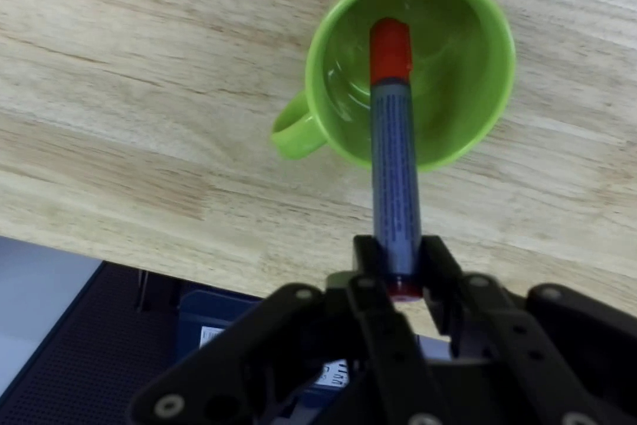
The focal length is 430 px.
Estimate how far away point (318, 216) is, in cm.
34.1
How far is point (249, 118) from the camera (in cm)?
29.8
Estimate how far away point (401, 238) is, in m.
0.162
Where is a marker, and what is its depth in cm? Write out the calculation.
Pixel: (394, 160)
Edge pixels: (372, 160), (415, 158)
Apparent span = sqrt((415 - 372)**2 + (160 - 158)**2) = 43 px
Real span ~ 1.8 cm
Distance from the camera = focal length * real span / apparent span = 430 * 1.8 / 43 = 18.0 cm
